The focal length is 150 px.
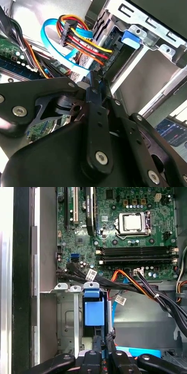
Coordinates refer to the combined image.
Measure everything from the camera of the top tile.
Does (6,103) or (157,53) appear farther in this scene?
(157,53)

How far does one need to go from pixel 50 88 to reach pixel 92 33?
12.2 centimetres

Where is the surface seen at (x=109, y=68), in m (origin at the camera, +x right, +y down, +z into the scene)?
(0.017, -0.027, 0.164)

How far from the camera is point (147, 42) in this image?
150 mm

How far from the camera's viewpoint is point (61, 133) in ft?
0.242

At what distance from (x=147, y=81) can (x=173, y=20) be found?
0.117 meters

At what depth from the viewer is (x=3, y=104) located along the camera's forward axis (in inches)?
2.66

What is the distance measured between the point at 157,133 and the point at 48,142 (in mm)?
79

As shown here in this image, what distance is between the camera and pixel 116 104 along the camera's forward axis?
0.401ft

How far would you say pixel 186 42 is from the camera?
0.135 meters

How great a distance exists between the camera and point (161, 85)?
187 mm

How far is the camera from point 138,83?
9.85 inches

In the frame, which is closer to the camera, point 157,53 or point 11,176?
point 11,176

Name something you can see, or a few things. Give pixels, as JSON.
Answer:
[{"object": "blue flat cable", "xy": [44, 35]}]

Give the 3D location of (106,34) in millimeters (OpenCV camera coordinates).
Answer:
(12, -58, 153)

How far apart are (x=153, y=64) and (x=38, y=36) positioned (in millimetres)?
213

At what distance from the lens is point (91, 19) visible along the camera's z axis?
0.831 feet
